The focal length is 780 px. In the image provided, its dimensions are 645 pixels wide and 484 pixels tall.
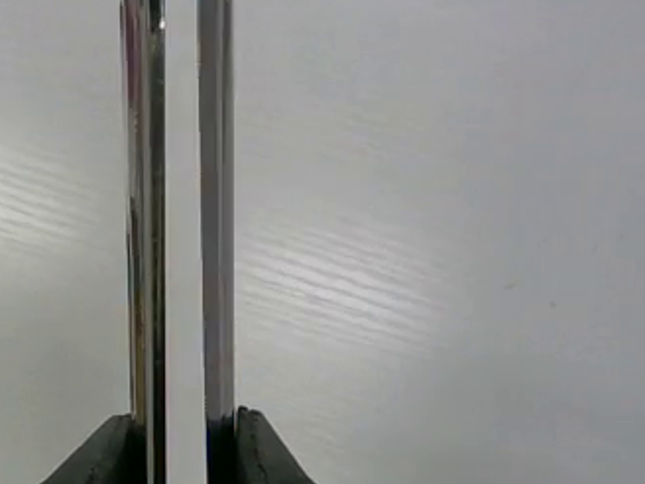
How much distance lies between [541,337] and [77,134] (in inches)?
7.76

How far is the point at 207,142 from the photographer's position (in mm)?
301

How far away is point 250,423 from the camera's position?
0.438 feet

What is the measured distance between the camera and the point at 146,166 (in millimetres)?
297

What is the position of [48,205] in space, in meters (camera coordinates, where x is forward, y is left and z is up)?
(0.290, 0.105, 0.014)

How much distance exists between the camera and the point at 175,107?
300mm

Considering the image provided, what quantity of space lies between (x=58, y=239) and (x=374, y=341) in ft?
0.422

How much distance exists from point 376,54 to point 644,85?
0.349 feet

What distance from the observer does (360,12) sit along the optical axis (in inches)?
12.40

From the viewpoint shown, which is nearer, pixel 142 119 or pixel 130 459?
pixel 130 459

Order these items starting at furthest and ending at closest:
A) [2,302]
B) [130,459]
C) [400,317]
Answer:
[400,317] → [2,302] → [130,459]

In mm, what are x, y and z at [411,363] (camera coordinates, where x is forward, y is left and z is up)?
(308, -34, -47)

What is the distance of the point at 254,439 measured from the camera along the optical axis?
0.123m

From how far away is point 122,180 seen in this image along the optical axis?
0.969 ft

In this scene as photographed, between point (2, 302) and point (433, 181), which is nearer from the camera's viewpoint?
point (2, 302)

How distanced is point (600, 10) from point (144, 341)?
8.65 inches

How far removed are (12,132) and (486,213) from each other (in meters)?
0.186

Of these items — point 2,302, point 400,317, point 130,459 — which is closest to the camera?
point 130,459

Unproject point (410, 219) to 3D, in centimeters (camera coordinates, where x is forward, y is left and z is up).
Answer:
(31.2, -3.3, 0.8)

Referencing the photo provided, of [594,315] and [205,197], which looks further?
[594,315]

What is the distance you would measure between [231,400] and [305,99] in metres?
0.120

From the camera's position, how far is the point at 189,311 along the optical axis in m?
0.294

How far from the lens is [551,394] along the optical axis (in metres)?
0.315
